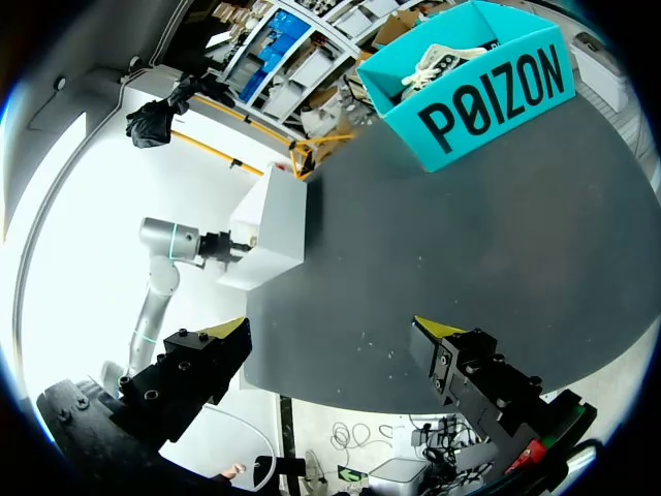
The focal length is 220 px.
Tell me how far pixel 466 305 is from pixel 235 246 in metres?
0.621

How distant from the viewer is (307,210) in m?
0.656

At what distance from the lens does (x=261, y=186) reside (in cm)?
72.8

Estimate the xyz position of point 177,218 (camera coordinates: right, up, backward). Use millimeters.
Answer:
(-1205, 209, -1385)

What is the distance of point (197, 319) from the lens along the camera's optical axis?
1275mm

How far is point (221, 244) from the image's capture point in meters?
0.543

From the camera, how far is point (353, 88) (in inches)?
54.28

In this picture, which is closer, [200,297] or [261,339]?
[261,339]

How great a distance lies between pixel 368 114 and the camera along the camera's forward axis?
5.241 feet

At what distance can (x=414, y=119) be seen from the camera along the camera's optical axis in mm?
264

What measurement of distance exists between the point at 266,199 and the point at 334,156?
0.824 ft

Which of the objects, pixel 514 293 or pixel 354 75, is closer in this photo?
pixel 514 293

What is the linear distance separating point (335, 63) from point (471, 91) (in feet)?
6.754

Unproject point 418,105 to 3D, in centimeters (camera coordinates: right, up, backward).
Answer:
(12.2, 19.5, -24.3)

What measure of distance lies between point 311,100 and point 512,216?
8.489ft

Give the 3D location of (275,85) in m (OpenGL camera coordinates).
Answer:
(-0.580, 1.639, -1.744)

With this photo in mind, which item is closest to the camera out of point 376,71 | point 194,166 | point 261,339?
point 376,71

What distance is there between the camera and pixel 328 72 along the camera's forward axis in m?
1.630

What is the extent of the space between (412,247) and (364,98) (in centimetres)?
152.1

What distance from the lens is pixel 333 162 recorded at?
63.7 cm

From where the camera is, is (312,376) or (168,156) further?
(168,156)

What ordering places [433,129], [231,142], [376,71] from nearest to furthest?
[433,129] < [376,71] < [231,142]

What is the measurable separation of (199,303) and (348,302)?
136.9cm
